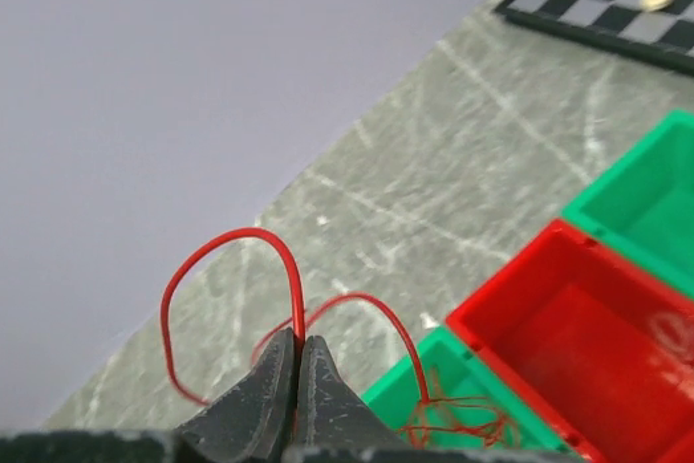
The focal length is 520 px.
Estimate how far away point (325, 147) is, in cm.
67.4
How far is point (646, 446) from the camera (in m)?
0.366
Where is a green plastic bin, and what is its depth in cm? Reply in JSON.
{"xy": [669, 206], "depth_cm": 43.5}
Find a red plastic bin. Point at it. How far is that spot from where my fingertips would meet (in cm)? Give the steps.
Where the fingertips would meet: at (303, 345), depth ~ 14.9 cm
Red plastic bin: at (628, 366), depth ~ 39.4 cm
Ahead = object depth - fingertip depth = 39.4 - 14.9 = 24.5 cm
Right of the fingertips ~ 23.8 cm
Down from the fingertips ~ 4.6 cm
Distance = sqrt(ahead**2 + right**2 + down**2) = sqrt(24.5**2 + 23.8**2 + 4.6**2) = 34.5 cm
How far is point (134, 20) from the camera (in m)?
0.479
